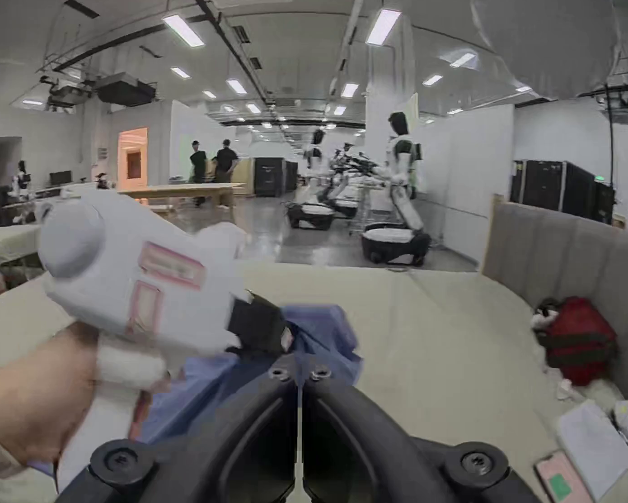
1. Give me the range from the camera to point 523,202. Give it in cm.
320.0 cm
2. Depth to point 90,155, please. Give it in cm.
497.4 cm
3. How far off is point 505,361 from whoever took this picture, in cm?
46.5 cm
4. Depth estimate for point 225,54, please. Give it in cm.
578.8 cm
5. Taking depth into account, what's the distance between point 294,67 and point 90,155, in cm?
692.4 cm
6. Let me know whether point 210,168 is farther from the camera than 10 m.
Nope
